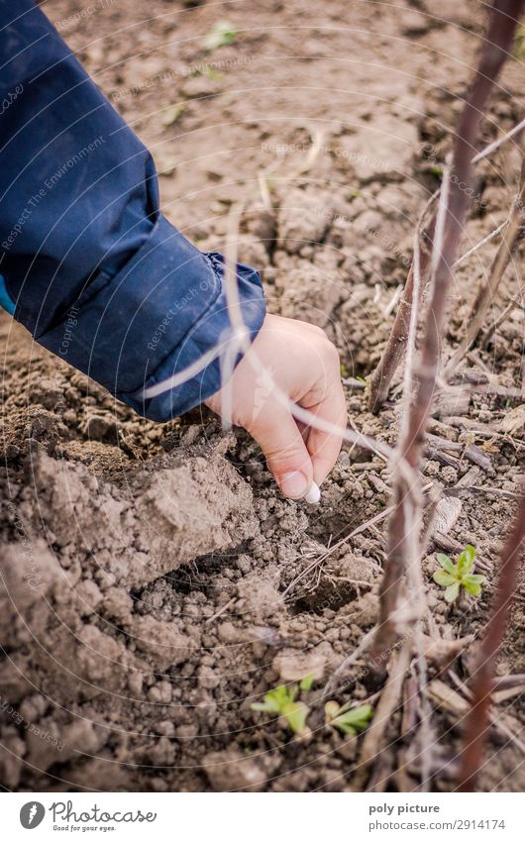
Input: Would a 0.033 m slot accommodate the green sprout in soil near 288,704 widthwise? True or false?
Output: true
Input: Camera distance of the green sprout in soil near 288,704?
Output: 0.308 m
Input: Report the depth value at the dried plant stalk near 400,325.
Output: 0.366 m
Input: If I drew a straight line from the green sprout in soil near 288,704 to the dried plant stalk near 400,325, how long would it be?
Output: 0.174 m
